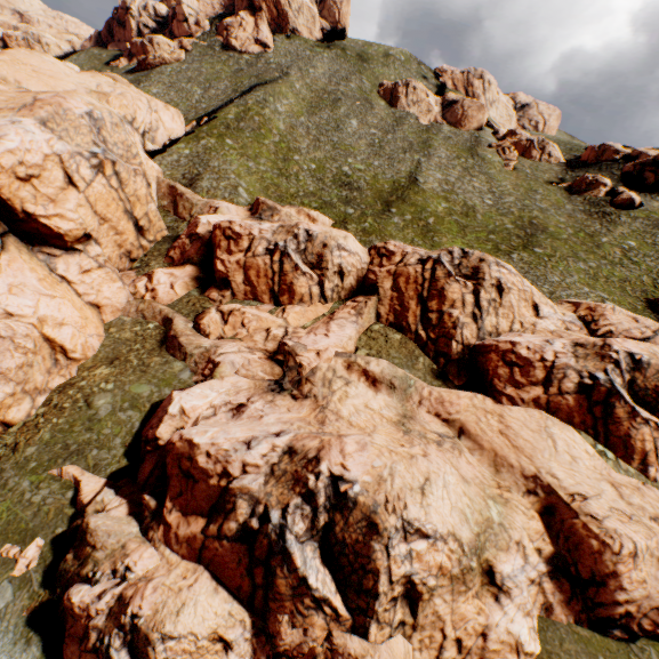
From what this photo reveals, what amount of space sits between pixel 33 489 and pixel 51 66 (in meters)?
51.6

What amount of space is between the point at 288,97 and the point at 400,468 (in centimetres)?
7762

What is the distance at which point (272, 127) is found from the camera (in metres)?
65.6

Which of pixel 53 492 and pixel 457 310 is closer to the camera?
pixel 53 492

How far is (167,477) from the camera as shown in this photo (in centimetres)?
2180

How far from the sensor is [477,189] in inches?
2488

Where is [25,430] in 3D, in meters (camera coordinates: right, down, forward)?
(-21.48, 7.08, 25.82)

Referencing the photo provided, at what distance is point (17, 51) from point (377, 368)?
58.2m

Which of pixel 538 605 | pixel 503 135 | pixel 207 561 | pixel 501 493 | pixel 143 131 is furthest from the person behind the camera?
pixel 503 135

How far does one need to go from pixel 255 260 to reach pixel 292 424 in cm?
2030

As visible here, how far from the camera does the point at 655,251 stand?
50.6 meters

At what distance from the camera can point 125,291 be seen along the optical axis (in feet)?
120

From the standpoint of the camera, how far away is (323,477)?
1836 cm

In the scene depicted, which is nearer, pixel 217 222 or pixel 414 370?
pixel 414 370

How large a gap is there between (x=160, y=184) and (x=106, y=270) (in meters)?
21.1

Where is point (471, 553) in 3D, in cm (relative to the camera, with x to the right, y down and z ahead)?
(693, 1094, 1827)

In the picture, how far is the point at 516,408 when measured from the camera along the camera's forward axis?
28.3 m

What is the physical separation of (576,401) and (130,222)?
150ft

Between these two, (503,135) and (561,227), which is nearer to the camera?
(561,227)

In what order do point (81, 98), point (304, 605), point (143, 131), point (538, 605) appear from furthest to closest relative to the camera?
1. point (143, 131)
2. point (81, 98)
3. point (538, 605)
4. point (304, 605)

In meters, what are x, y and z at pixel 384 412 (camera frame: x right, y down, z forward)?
(4.01, 6.07, 26.96)

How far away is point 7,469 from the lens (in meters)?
23.7

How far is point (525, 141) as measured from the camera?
7465cm
